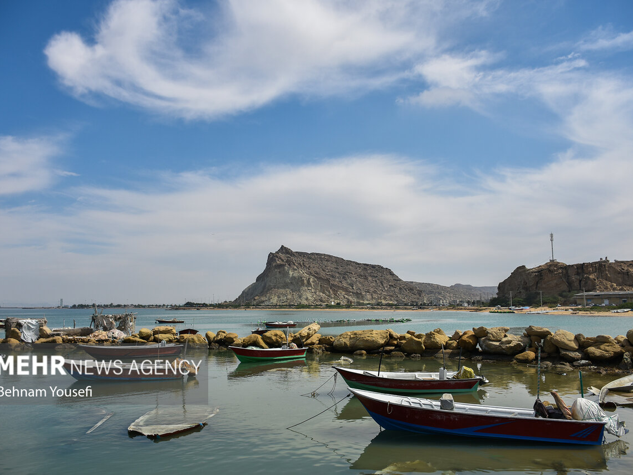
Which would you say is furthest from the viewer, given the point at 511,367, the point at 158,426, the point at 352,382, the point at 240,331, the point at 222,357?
the point at 240,331

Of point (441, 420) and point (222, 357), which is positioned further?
point (222, 357)

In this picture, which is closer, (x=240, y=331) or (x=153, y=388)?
(x=153, y=388)

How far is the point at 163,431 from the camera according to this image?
13.3 meters

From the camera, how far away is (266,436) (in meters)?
13.5

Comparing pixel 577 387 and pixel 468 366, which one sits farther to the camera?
pixel 468 366

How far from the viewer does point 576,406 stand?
40.8 ft

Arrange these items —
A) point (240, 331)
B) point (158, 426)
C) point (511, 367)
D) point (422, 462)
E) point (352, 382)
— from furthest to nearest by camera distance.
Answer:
point (240, 331), point (511, 367), point (352, 382), point (158, 426), point (422, 462)

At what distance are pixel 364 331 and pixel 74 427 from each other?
2437cm

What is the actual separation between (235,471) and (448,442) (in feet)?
20.7

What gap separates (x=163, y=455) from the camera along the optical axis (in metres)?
11.8

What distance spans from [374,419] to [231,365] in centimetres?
1845

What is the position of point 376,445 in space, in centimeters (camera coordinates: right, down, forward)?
(178, 618, 1283)

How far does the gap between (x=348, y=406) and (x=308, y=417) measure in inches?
86.7

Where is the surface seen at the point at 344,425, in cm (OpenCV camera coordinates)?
(96, 649, 1486)

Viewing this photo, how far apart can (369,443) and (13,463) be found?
9764 mm

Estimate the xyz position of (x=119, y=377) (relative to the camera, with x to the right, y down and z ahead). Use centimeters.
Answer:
(-1026, 730, 2244)

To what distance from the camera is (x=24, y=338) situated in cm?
4089

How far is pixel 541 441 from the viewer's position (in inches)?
482

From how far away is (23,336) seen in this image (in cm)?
4086

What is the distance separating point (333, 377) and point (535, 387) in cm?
1011

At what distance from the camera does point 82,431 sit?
46.1ft

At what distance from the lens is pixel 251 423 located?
15.0 metres
